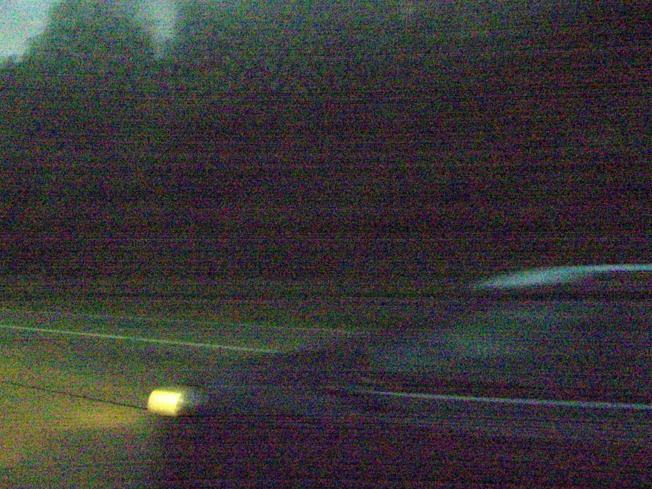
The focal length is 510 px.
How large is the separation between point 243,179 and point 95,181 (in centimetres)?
1097

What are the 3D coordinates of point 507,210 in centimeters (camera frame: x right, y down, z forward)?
(733, -130, 2211)

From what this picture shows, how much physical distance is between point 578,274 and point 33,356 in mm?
16701

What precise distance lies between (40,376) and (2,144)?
35.7m

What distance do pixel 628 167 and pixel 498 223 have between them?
5.39 m

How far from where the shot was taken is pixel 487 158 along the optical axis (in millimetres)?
25078

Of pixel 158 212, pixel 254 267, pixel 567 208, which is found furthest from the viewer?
pixel 158 212

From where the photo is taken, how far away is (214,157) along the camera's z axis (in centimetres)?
2883

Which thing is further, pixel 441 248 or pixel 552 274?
pixel 441 248

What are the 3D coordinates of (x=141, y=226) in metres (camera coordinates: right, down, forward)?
(-11.48, -1.12, 30.90)

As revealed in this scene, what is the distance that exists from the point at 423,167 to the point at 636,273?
9.58 meters

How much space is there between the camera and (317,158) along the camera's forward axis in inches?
1079

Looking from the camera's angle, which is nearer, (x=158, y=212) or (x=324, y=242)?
(x=324, y=242)

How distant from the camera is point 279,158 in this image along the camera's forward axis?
2721cm

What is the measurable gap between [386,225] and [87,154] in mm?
20541

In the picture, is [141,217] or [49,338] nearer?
[49,338]

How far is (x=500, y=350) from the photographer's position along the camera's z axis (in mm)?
3402

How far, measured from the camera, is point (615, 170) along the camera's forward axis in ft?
68.9

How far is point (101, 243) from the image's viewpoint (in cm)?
3290

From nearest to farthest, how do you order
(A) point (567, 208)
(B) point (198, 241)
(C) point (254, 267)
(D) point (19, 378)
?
(D) point (19, 378), (A) point (567, 208), (C) point (254, 267), (B) point (198, 241)

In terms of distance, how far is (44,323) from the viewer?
45.5 feet

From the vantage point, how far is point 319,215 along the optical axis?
2290 cm

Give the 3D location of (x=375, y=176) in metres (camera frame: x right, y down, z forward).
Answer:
(2.50, -3.39, 27.43)
